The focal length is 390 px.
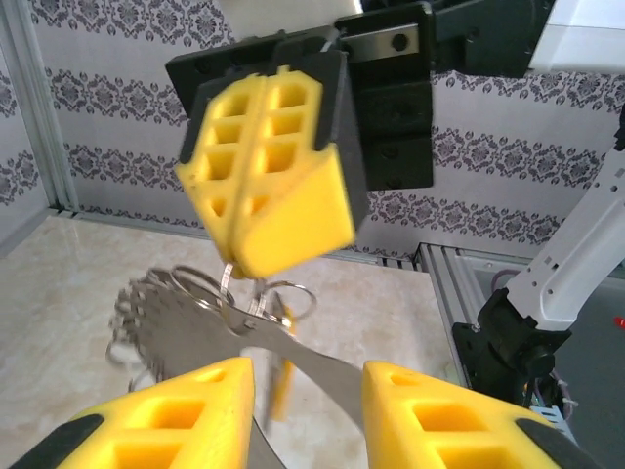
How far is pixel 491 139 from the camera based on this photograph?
25.56 inches

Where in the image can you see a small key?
(280, 376)

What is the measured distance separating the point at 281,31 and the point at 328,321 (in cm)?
48.3

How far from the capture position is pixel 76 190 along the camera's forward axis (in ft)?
2.527

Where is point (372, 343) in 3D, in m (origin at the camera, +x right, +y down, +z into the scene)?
(0.097, 0.154, 0.558)

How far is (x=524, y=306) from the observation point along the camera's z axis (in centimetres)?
42.9

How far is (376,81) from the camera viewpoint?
147 millimetres

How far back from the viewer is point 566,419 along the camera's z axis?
19.49 inches

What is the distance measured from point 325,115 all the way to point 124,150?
0.710 m

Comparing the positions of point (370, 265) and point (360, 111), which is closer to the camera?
point (360, 111)

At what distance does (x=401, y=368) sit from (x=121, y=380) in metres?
0.470

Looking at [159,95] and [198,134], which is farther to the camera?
[159,95]

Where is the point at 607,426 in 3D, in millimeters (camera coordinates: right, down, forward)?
(392, 245, 494)

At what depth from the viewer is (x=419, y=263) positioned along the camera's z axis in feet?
2.481

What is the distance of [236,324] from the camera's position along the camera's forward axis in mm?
114

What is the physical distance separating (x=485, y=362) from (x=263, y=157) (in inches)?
19.41

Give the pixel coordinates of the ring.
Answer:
(228, 281)

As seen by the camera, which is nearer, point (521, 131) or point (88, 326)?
point (88, 326)

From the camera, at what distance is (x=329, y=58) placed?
11.8cm
